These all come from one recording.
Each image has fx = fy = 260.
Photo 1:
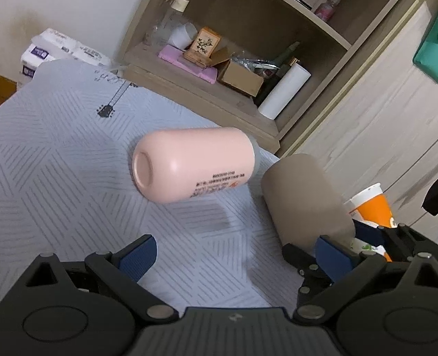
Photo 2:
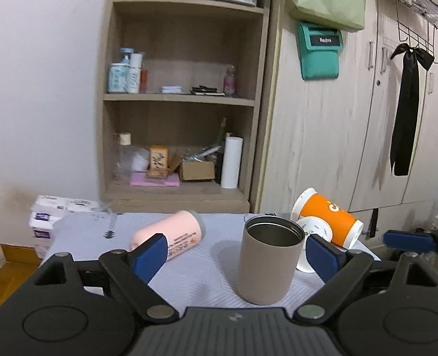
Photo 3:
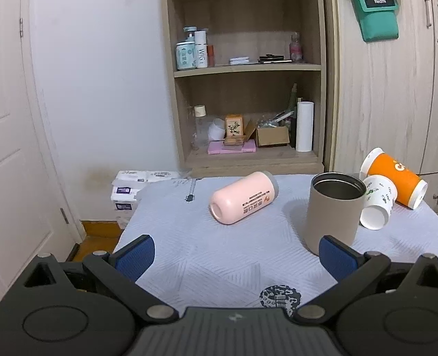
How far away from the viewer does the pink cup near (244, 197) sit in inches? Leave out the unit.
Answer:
16.1
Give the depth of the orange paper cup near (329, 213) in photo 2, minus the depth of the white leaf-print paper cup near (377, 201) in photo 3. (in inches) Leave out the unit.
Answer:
4.2
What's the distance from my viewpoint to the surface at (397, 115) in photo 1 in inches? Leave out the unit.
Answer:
21.6
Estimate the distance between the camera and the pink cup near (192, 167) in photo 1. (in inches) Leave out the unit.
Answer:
7.7
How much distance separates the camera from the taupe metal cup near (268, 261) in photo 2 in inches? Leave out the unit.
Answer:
11.0
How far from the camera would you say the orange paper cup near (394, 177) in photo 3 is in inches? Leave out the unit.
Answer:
16.0
